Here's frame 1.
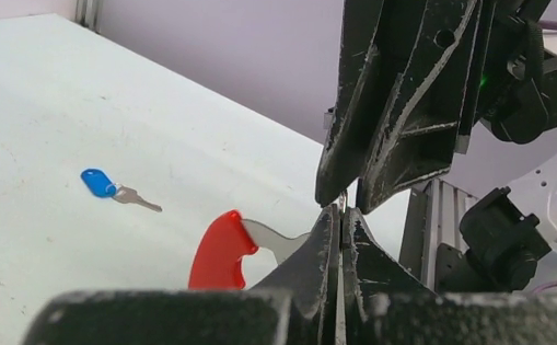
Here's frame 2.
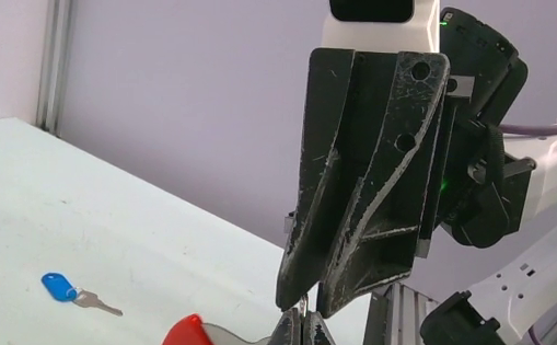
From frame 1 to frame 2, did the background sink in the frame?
yes
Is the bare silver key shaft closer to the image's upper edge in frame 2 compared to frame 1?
no
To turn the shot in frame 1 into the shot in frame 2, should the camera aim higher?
yes
